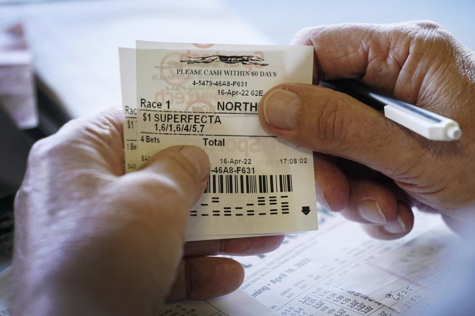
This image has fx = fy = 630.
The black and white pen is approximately 0.4 inches in width.
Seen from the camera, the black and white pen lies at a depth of 11.3 inches.
